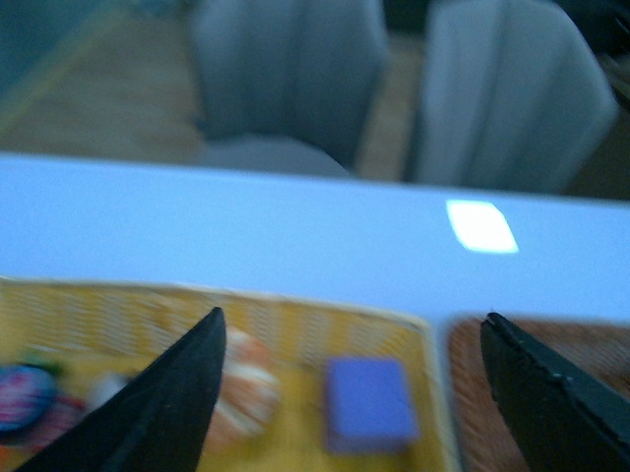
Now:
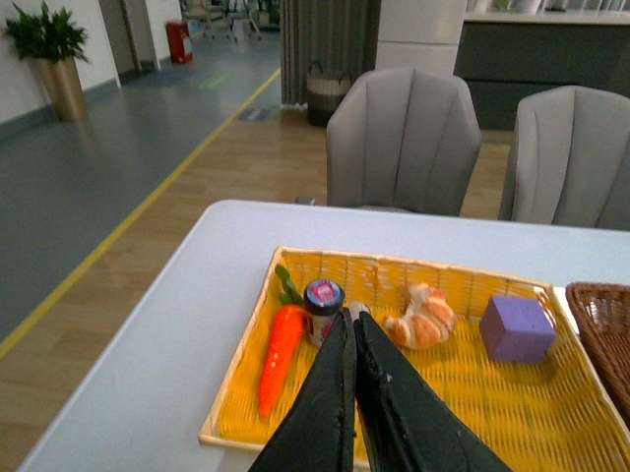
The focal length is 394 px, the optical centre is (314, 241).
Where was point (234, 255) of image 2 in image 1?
out of view
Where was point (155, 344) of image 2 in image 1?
out of view
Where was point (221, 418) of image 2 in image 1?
out of view
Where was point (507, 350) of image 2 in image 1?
[342, 449]
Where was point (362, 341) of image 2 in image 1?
on the gripper
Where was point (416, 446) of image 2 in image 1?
on the gripper
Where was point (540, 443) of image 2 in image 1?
out of view
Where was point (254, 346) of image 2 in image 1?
out of view
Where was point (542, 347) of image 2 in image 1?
[394, 445]
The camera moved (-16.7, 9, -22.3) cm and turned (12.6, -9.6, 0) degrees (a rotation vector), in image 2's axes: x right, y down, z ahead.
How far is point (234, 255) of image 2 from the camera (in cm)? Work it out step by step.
Same point in image 1: out of view, so can't triangulate
Depth by eye ≈ 70.6 cm
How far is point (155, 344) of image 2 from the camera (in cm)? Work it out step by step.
Same point in image 1: out of view, so can't triangulate
Depth by eye ≈ 53.0 cm
